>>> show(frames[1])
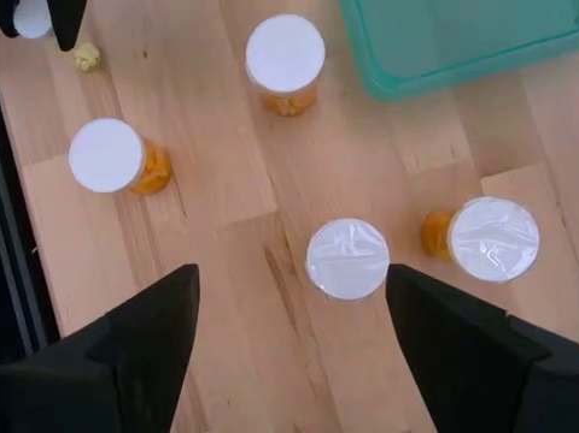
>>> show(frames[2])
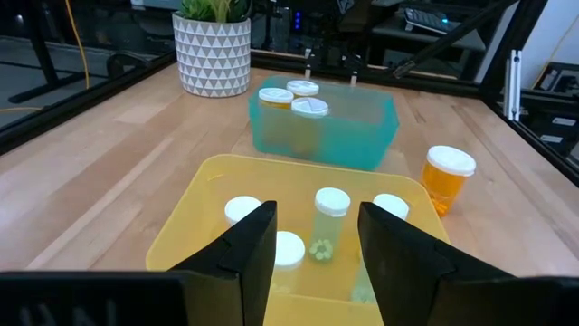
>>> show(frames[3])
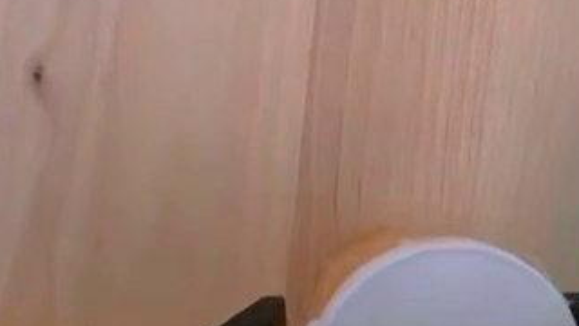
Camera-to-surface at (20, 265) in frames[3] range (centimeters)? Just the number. 15.1
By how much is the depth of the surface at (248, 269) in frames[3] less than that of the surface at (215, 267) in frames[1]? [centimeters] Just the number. 13.0
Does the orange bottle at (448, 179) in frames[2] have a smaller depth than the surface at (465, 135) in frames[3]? Nope
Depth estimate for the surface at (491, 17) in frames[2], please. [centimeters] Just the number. 59.1
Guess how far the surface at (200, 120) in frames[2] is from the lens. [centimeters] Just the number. 45.5
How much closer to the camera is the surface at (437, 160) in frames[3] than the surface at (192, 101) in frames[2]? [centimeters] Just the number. 36.0
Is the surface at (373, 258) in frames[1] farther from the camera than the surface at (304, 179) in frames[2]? Nope
